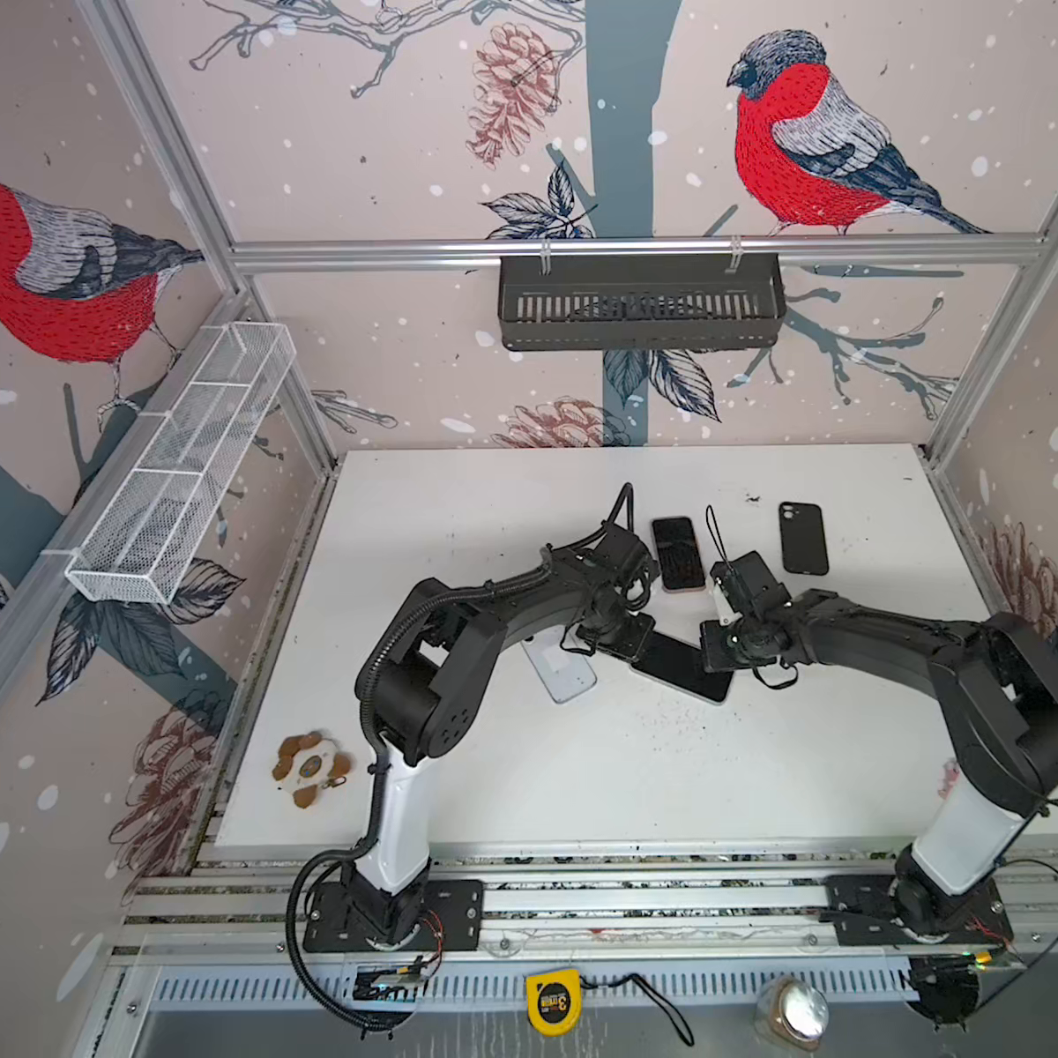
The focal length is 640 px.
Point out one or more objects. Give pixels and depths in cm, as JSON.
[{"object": "pink phone case", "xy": [681, 562], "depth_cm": 108.5}, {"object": "horizontal aluminium rail", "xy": [647, 249], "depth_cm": 97.2}, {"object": "yellow tape measure", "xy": [547, 992], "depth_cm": 68.2}]
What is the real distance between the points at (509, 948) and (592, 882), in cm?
11.6
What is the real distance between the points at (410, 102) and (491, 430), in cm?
55.8
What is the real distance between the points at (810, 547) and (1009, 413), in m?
0.391
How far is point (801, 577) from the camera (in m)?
1.055
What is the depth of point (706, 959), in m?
0.726
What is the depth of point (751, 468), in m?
1.211
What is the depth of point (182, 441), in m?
0.810
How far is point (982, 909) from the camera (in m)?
0.745
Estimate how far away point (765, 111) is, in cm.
83.3
